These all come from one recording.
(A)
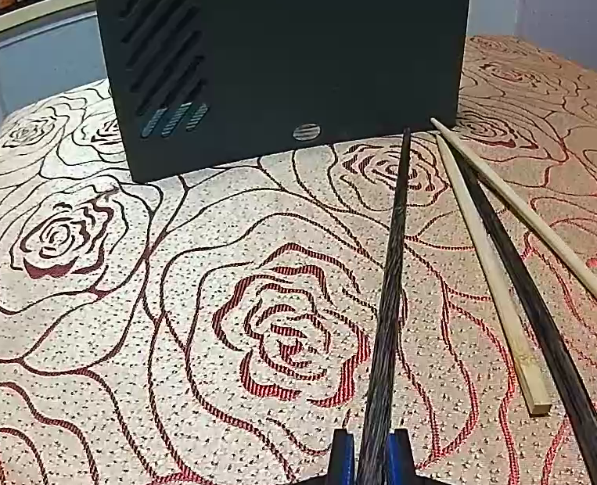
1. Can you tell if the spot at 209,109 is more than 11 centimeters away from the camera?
yes
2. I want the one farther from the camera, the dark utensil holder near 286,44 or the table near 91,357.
dark utensil holder
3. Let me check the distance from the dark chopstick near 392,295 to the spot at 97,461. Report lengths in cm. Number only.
11.7
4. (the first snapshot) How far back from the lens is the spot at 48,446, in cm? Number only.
13.1
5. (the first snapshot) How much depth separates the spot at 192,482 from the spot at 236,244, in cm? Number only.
9.0
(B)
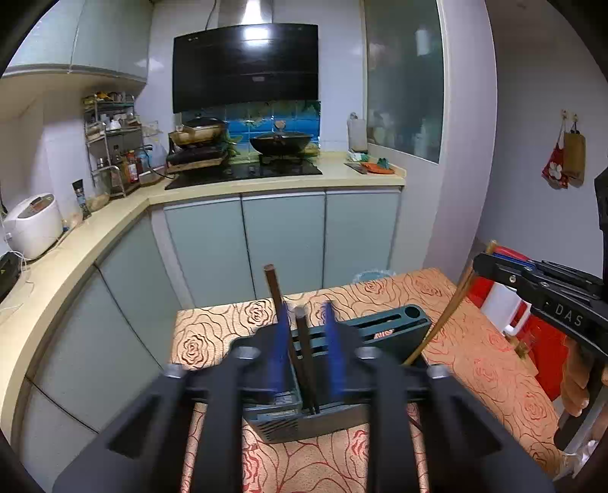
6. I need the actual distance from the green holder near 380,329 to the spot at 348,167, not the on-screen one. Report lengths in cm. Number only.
110.9
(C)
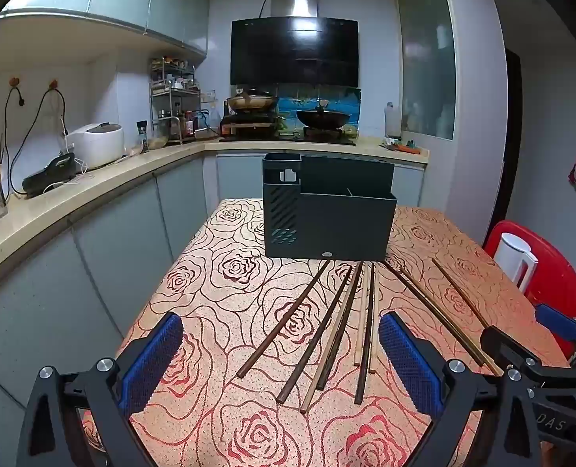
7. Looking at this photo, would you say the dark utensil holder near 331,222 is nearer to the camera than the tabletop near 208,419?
no
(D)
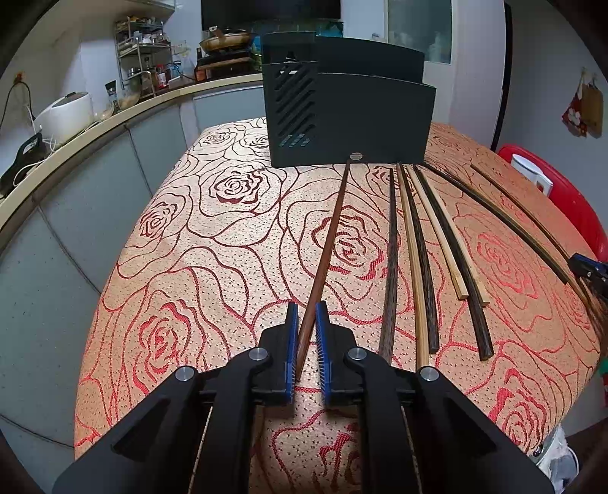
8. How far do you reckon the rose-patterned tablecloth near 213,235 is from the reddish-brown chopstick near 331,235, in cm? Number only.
9.6
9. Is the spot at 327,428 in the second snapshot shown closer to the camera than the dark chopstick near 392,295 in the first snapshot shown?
no
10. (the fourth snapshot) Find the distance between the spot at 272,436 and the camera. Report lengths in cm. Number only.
8.4
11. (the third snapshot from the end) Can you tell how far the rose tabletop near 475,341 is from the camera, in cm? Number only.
35.8
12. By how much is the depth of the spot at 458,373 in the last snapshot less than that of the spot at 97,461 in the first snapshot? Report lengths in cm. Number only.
2.8
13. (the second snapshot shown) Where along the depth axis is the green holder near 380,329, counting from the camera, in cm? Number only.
22.0
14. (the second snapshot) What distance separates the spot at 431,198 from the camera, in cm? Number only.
84.1
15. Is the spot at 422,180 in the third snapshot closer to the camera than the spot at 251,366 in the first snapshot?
no
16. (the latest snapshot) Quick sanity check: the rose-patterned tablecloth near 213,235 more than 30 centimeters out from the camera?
no
